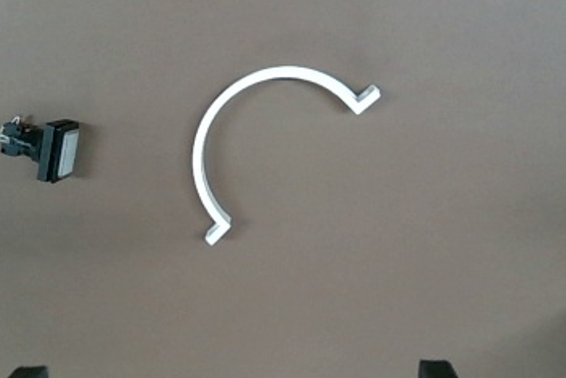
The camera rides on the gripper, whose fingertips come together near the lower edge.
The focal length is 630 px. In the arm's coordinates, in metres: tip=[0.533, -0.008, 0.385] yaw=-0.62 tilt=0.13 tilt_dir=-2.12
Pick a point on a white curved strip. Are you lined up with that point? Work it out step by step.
White curved strip: pixel (277, 73)
Going straight down, the gripper lands at: (260, 116)
Gap right in the picture ≈ 0.016 m
Gap up in the picture ≈ 0.038 m
Picture right, in the arm's axes = (cos(yaw), sin(yaw)) = (cos(-0.62), sin(-0.62)) = (0.814, -0.581)
Picture up, in the arm's axes = (-sin(yaw), cos(yaw)) = (0.581, 0.814)
Move = gap right × picture right + gap up × picture up = 0.016 × (0.814, -0.581) + 0.038 × (0.581, 0.814) = (0.035, 0.022) m
New position = tip + move = (0.533, -0.008) + (0.035, 0.022) = (0.568, 0.014) m
Length of the move = √(0.035² + 0.022²) = 0.041 m
Lined up (within 0.02 m)? 0.041 ≥ 0.02, so no
